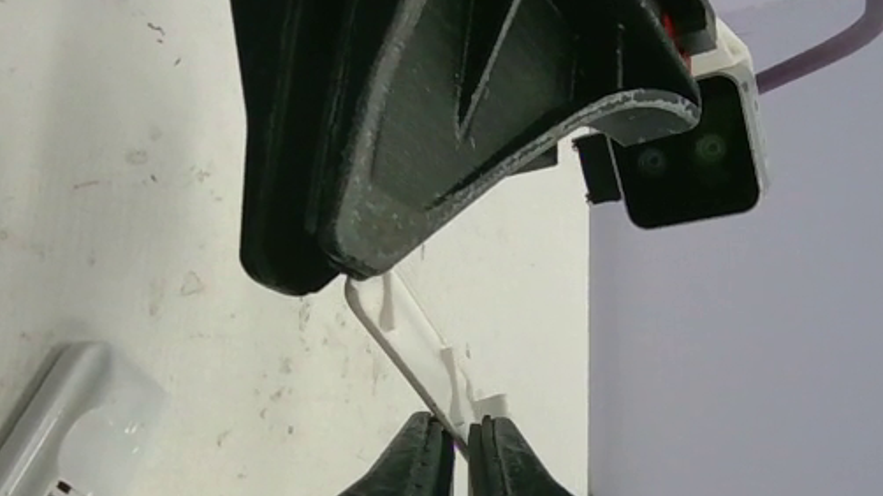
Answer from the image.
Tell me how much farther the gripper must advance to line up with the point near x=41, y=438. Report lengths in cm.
5.7 centimetres
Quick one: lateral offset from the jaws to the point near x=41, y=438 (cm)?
Left: 14.4 centimetres
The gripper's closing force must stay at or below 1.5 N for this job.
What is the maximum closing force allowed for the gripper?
1.5 N
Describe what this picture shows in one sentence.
Black robot gripper parts reach over a marked white surface, with a thin white item between them and a glossy white object in the lower left corner.
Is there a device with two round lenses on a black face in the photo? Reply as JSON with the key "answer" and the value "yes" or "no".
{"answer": "yes"}
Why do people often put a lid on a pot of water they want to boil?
A lid traps heat, so the water boils sooner.
